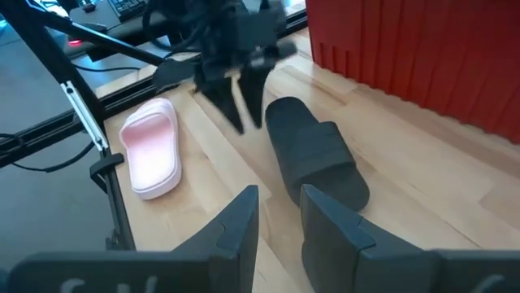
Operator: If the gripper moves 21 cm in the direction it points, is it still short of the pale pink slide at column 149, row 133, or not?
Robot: yes
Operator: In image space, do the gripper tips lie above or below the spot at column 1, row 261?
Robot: above
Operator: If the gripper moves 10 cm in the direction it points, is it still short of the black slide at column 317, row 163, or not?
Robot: yes
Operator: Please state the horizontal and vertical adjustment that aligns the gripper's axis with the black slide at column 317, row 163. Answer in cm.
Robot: 6.8 cm right, 8.4 cm down
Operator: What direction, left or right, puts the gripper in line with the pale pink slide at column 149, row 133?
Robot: left
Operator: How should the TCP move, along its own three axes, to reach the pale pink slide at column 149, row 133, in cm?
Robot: 20.8 cm left, 8.7 cm down, 35.7 cm forward
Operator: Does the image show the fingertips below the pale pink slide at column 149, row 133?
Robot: yes
